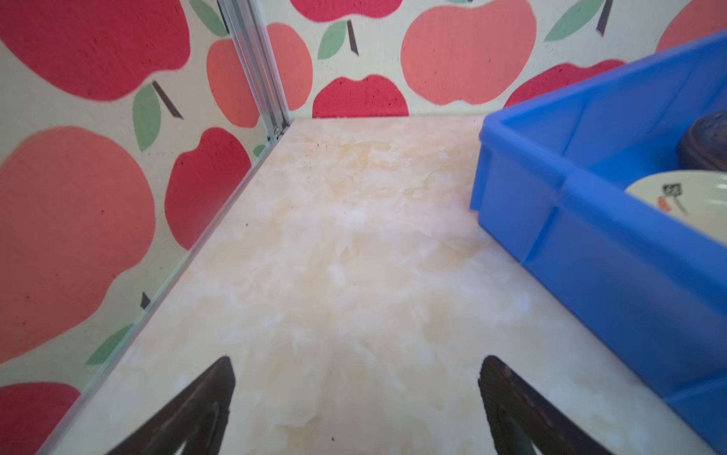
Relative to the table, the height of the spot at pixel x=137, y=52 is 0.15 metres.
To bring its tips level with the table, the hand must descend 0.09 metres.
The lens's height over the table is 0.19 metres.
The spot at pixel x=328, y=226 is 0.00 metres above the table.
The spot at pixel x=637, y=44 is 0.06 metres above the table.
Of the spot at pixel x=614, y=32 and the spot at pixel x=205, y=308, the spot at pixel x=614, y=32 is higher.
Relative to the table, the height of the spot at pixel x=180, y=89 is 0.10 metres.
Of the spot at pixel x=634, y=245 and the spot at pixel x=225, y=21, the spot at pixel x=225, y=21 is higher.
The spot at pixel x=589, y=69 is 0.04 metres above the table.
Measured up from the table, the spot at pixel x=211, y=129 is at 0.05 metres.
